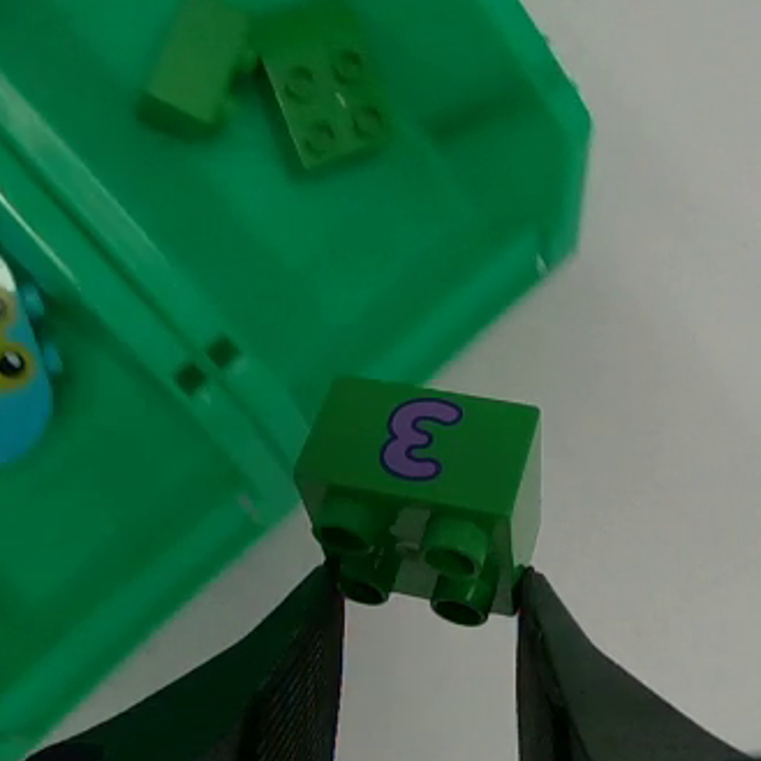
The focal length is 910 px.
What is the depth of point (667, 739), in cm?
8.1
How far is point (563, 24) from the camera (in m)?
0.32
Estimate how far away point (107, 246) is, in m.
0.20
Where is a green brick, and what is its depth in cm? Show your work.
Location: (204, 49)
Opposite edges: (169, 132), (231, 8)
Size in pixels = √((231 - 169)² + (132 - 8)²) = 139 px
Actual size ≈ 3.9 cm
Depth = focal length · actual size / size in pixels = 910 · 3.9 / 139 = 25.5 cm
